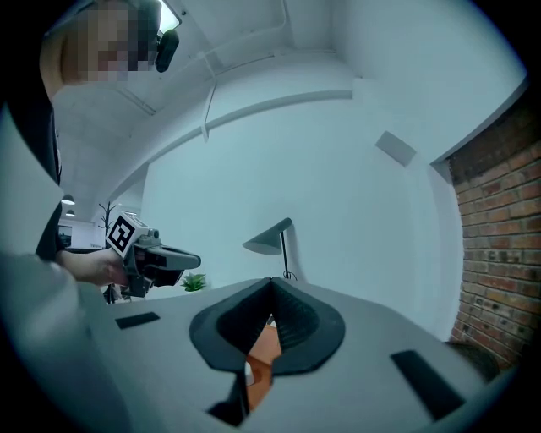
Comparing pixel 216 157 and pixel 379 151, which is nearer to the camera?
pixel 379 151

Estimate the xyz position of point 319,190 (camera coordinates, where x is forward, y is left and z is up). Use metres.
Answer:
(0.673, -0.260, 0.138)

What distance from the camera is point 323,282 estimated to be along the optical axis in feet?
1.956

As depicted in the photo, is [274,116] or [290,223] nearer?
[290,223]

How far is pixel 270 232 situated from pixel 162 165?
150.0cm

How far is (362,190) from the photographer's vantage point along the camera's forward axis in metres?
0.613

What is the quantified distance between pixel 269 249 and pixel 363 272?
20.80 inches

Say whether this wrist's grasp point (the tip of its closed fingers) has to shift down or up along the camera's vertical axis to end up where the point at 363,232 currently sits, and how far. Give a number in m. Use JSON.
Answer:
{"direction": "down", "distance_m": 0.037}

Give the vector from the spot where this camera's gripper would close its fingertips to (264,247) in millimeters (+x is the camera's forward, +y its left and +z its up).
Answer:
(348, 21, -62)

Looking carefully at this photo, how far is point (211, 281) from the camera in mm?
757

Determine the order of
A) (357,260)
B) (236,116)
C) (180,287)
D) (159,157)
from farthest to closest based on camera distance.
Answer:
(159,157) > (236,116) > (180,287) > (357,260)

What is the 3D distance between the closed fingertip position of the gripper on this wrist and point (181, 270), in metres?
0.232

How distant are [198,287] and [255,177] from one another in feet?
2.561

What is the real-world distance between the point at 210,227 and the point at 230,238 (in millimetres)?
178

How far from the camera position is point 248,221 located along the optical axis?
0.750 meters

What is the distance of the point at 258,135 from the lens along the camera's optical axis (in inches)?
32.62

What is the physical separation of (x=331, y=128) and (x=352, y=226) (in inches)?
25.35

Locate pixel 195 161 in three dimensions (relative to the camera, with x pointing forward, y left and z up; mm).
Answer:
(954, 651, 460)

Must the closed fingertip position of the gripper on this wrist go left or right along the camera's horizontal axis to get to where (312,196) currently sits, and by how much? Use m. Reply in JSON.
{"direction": "right", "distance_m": 0.229}

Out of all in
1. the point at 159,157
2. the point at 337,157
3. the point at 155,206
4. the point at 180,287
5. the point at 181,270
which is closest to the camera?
the point at 181,270

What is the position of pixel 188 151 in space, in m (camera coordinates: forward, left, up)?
(1.011, 0.793, 0.605)

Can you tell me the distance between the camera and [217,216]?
0.810 m

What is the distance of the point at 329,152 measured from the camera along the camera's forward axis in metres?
0.687

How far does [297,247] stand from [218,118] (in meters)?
1.191

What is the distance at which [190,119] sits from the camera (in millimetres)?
1026

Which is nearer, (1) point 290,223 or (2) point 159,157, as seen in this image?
(1) point 290,223

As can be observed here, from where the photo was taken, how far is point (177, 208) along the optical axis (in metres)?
0.933
